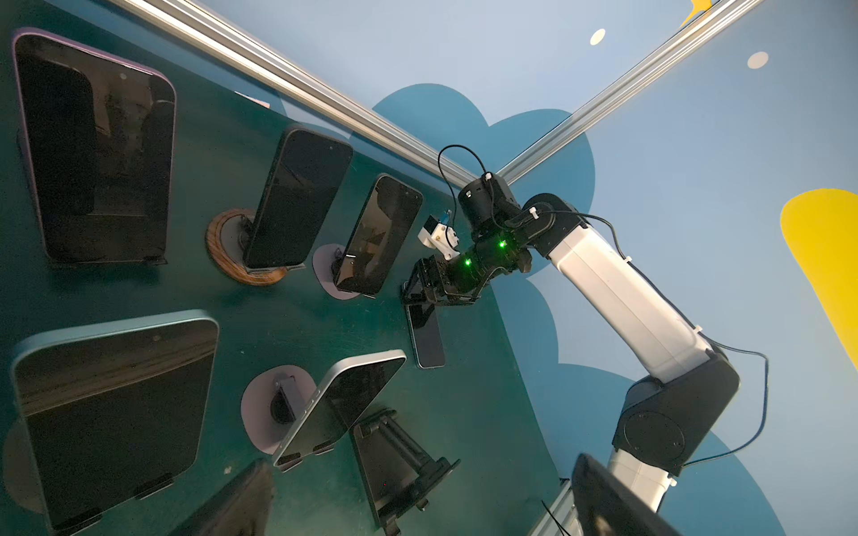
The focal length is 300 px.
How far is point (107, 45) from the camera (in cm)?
32.3
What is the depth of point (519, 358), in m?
0.759
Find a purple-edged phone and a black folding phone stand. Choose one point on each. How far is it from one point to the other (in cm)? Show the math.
Purple-edged phone: pixel (96, 103), depth ≈ 18.8 cm
Black folding phone stand: pixel (394, 473), depth ≈ 38.6 cm
Offset in the image plane ≈ 36.5 cm
Depth offset = 38.6 − 18.8 = 19.8 cm
Straight-line distance = √(offset in the image plane² + depth offset²) = √(36.5² + 19.8²) = 41.5 cm
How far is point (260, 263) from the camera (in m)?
0.312
